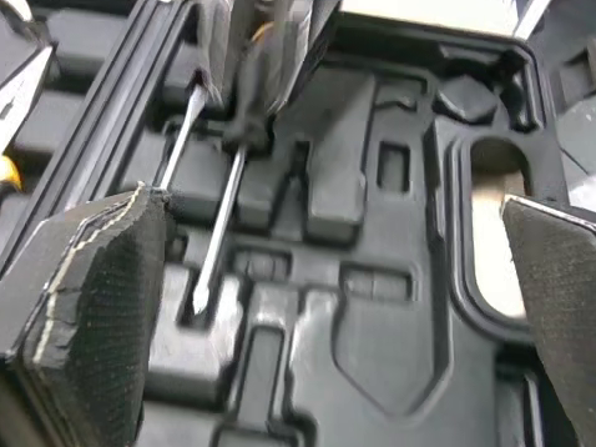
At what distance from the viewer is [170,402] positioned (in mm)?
154

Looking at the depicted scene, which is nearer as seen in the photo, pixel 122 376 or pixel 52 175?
pixel 122 376

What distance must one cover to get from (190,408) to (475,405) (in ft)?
0.302

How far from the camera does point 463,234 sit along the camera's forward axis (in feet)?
0.620

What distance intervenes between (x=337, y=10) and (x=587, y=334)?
0.475ft

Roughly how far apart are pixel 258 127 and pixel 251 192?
2.5 cm

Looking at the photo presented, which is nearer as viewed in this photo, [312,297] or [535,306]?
[535,306]

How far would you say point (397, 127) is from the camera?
232mm

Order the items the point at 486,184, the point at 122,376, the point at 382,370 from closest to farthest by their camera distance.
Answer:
the point at 122,376, the point at 382,370, the point at 486,184

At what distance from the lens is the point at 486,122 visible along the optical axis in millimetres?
236

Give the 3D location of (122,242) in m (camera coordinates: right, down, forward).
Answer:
(-0.026, 0.003, 0.072)

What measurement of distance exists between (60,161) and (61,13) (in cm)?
9.4

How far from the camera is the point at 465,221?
19.2cm

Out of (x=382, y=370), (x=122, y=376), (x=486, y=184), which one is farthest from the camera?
(x=486, y=184)

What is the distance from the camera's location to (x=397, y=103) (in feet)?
0.783

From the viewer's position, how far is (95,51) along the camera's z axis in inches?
8.64

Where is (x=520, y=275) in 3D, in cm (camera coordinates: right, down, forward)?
(4.3, 1.0, 9.3)

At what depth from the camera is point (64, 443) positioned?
0.060 m

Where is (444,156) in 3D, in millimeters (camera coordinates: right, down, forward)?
(63, -29, 211)

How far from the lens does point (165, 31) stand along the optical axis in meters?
0.221

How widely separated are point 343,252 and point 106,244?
0.436 feet

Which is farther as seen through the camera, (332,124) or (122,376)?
(332,124)
